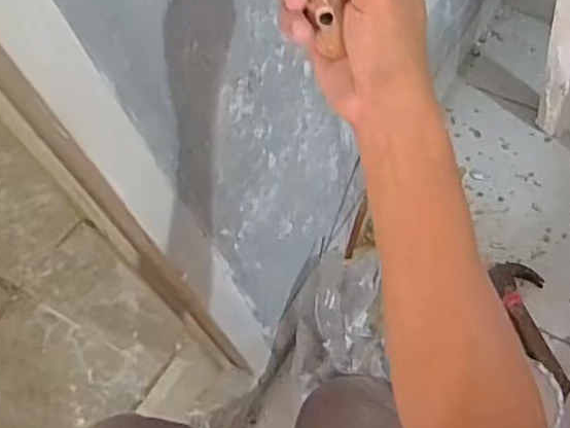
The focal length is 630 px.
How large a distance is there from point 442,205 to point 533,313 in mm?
661

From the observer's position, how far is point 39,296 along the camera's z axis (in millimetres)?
1127

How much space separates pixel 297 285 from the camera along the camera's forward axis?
0.923 meters

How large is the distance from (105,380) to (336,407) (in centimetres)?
43.4

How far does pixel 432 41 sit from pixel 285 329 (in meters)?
0.530

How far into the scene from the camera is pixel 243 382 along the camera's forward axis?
0.931 meters

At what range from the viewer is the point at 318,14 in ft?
1.237

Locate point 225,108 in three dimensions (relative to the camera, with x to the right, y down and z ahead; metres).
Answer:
(-0.046, -0.094, 0.576)

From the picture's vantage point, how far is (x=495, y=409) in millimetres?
366

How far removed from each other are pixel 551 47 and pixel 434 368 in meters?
0.786

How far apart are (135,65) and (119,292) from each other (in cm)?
68.9

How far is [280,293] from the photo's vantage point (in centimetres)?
89.2

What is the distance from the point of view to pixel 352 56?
0.361 metres

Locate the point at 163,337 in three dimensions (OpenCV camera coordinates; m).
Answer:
(-0.178, 0.195, 1.058)

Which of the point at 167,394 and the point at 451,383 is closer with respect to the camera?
the point at 451,383

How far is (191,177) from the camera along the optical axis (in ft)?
1.906

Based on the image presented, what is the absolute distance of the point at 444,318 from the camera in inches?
14.86

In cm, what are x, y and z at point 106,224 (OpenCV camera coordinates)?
(-14.2, 0.9, 57.3)

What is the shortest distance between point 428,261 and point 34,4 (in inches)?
10.48
